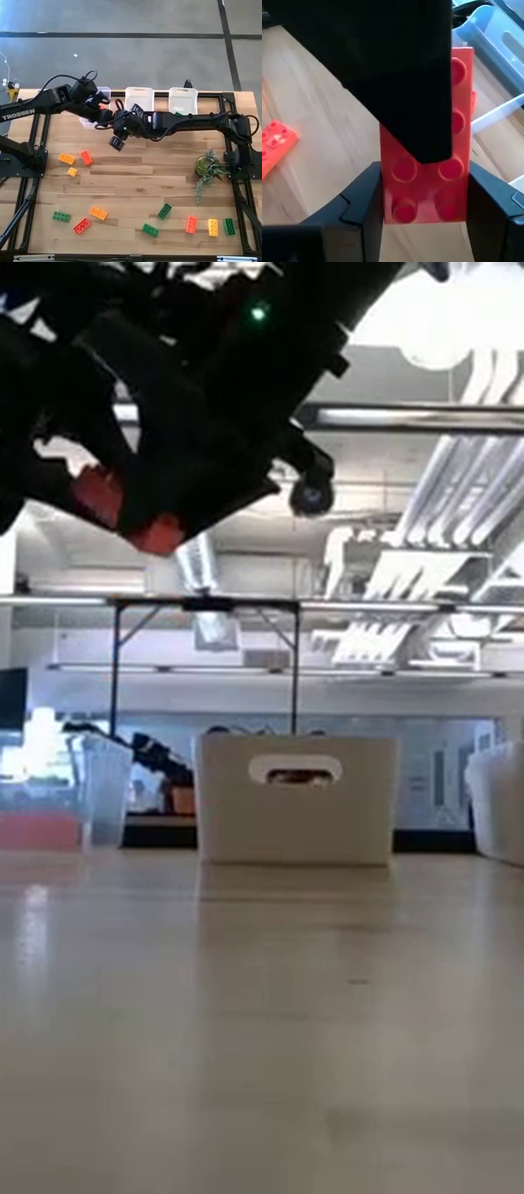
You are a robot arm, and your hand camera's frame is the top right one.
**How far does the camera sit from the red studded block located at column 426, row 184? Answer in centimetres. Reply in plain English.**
The camera depth at the red studded block located at column 426, row 184 is 9.0 cm.

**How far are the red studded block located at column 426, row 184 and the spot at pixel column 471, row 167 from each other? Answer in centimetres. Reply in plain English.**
The real-world distance between the red studded block located at column 426, row 184 and the spot at pixel column 471, row 167 is approximately 2.0 cm.

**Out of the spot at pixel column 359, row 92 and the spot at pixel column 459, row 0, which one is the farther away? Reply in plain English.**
Comparing the spot at pixel column 359, row 92 with the spot at pixel column 459, row 0, the object at greater depth is the spot at pixel column 459, row 0.

